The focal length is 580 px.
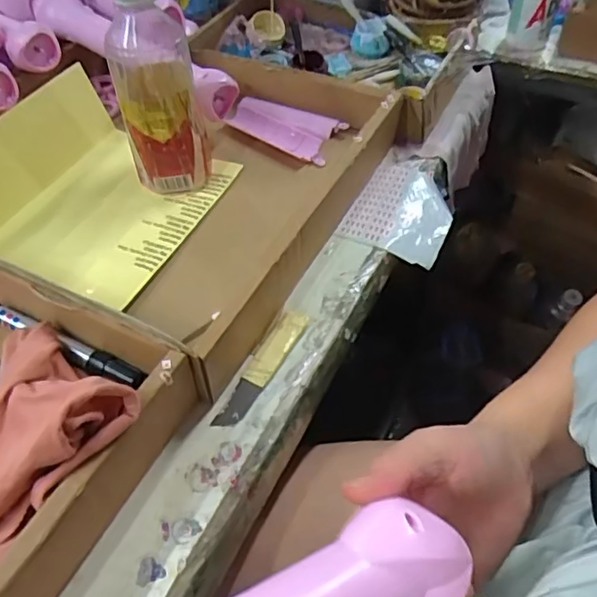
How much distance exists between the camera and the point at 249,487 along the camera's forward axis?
368 millimetres

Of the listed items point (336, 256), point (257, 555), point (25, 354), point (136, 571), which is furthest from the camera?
point (336, 256)

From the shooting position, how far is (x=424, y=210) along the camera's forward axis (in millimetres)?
521

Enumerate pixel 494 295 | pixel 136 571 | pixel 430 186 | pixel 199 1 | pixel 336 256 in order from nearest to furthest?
pixel 136 571 < pixel 336 256 < pixel 430 186 < pixel 199 1 < pixel 494 295

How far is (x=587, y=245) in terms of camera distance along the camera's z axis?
91.9 cm

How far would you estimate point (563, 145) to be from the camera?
2.937 ft

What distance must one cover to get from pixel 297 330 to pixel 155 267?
128 millimetres

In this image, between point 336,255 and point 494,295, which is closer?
point 336,255

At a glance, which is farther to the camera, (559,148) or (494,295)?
(494,295)

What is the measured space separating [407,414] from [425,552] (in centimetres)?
91.4

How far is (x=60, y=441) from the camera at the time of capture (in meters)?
0.292

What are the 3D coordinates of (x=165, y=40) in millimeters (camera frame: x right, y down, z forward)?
(-136, -263, 570)

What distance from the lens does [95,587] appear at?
0.332 meters

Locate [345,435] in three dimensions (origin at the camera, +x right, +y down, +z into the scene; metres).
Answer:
(0.090, 0.259, 1.119)

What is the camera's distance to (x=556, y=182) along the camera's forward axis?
0.890 meters

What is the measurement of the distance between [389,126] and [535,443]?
12.90 inches

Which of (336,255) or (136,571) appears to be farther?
(336,255)

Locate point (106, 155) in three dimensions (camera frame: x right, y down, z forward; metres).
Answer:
(-0.190, -0.142, 0.560)

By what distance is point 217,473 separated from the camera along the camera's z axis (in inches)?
14.54

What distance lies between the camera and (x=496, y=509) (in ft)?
0.972

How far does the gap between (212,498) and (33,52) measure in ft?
1.557

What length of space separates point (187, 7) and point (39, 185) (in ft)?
0.966

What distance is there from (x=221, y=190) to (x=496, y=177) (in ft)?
1.863
